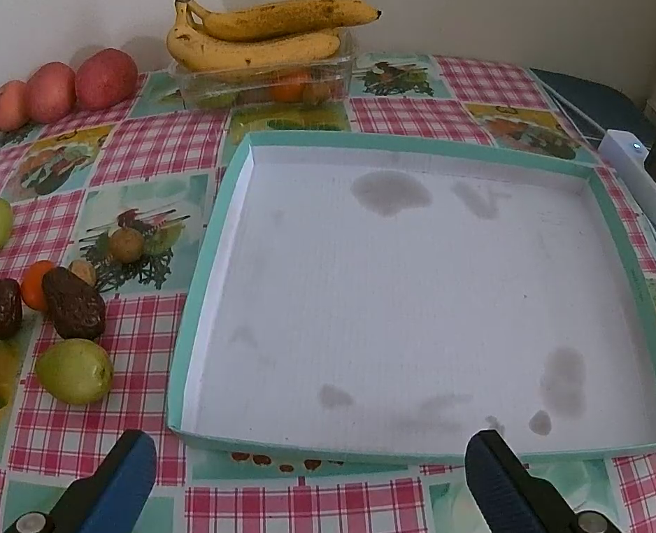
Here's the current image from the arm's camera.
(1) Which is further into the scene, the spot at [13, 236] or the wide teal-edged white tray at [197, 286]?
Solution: The spot at [13, 236].
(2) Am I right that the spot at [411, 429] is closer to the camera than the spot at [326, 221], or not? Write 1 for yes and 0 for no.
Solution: 1
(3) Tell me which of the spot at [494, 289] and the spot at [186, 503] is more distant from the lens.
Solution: The spot at [494, 289].
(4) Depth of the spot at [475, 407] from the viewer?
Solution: 21.5 cm.
